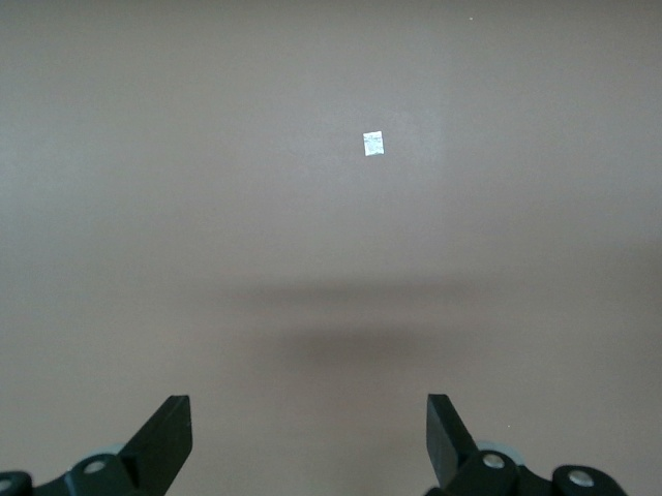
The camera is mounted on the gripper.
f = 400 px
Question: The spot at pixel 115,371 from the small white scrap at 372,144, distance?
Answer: approximately 50.0 cm

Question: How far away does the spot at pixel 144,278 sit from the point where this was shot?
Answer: approximately 57.3 cm

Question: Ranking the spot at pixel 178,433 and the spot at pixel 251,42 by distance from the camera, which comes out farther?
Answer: the spot at pixel 251,42

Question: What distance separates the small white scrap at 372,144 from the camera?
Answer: approximately 52.6 cm

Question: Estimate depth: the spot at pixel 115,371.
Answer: approximately 59.5 cm

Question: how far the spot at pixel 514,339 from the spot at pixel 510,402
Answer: approximately 9.1 cm

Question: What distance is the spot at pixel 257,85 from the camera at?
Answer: approximately 52.7 cm

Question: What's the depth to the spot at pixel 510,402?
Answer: approximately 55.5 cm

